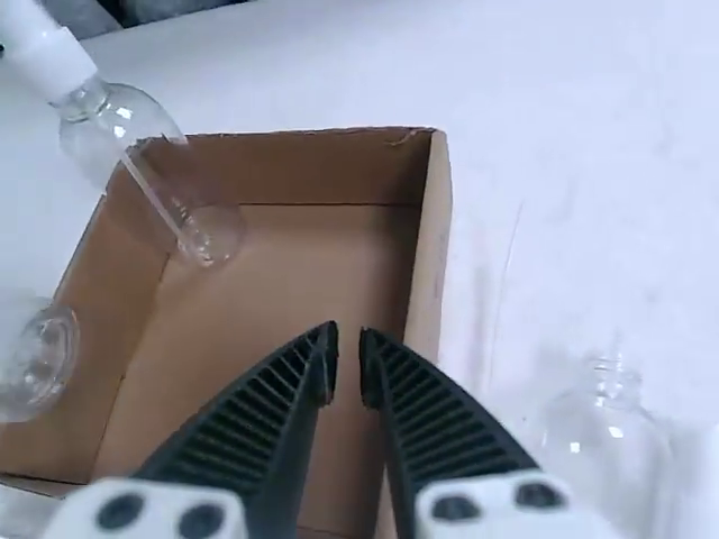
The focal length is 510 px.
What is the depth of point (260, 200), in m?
0.315
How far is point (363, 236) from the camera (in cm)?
29.4
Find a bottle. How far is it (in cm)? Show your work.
Location: (116, 128)
Endpoints: (82, 171), (146, 93)
Apparent span = √((146 - 82)² + (171 - 93)²) = 101 px
Real span ≈ 4.4 cm
Depth = focal length × real span / apparent span = 510 × 4.4 / 101 = 22.2 cm
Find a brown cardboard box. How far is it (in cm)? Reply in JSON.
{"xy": [348, 208], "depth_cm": 30.6}
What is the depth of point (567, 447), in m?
0.216
